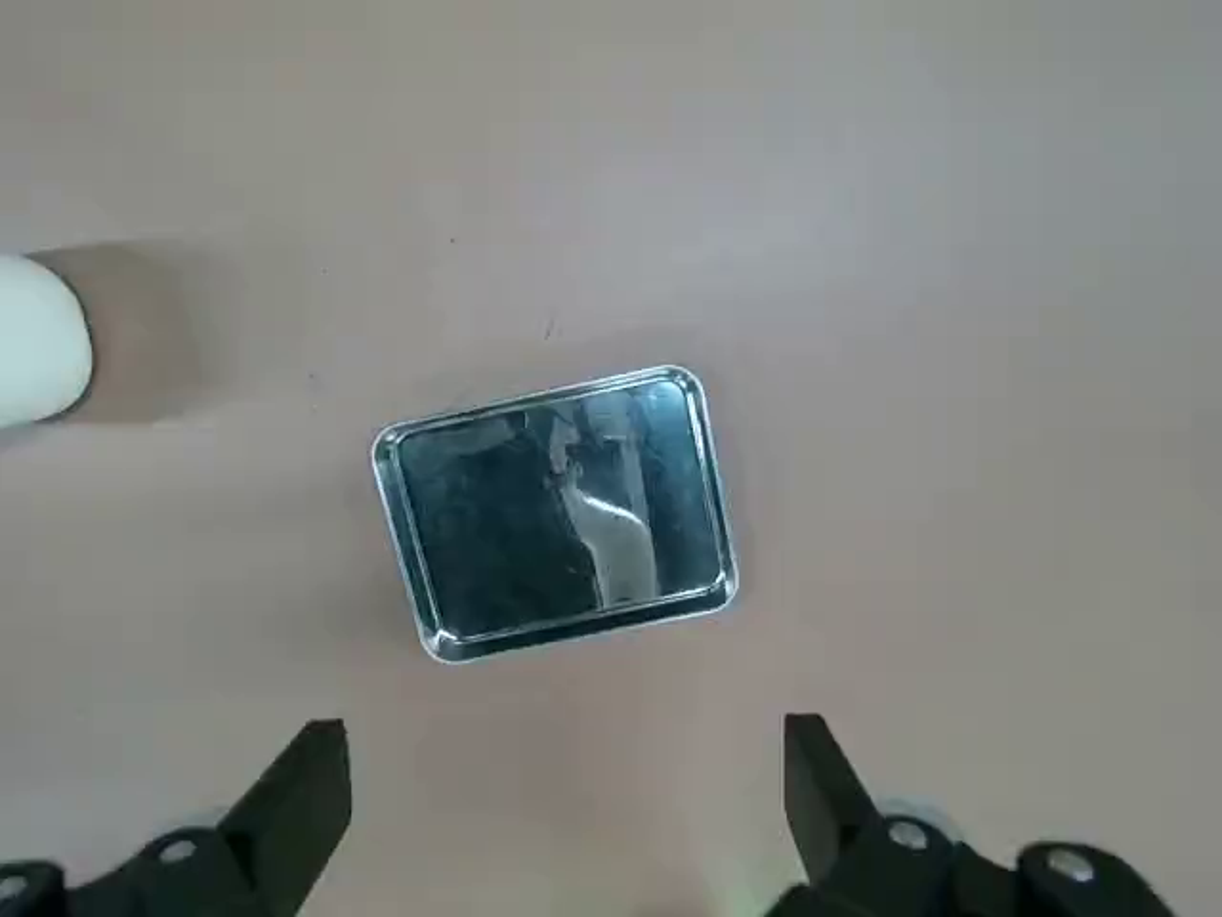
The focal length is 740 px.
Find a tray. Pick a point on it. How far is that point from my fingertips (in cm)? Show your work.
Where the fingertips would meet: pixel (572, 721), depth ≈ 15.6 cm
Tray: pixel (554, 514), depth ≈ 59.7 cm
Ahead = object depth - fingertip depth = 59.7 - 15.6 = 44.1 cm
Right of the fingertips ≈ -3.9 cm
Down from the fingertips ≈ -1.2 cm
Total distance = sqrt(ahead^2 + right^2 + down^2) = sqrt(44.1^2 + (-3.9)^2 + (-1.2)^2) = 44.3 cm
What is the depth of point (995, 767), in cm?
64.3
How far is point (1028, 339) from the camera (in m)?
0.582
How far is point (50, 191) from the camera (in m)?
0.564
